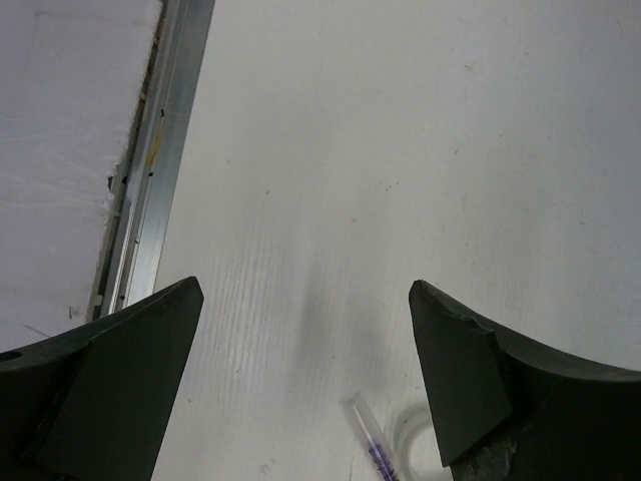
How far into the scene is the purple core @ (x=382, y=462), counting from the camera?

25.2 centimetres

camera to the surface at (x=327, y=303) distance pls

27.1 centimetres

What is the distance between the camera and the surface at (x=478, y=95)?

28.8 centimetres

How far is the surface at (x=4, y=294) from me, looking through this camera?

28.1 centimetres

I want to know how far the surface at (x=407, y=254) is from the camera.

27.4 centimetres

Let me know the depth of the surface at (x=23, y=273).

28.2 centimetres

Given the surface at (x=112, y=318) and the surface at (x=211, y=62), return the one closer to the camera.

The surface at (x=112, y=318)

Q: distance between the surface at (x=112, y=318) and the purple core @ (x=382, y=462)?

21.4 centimetres

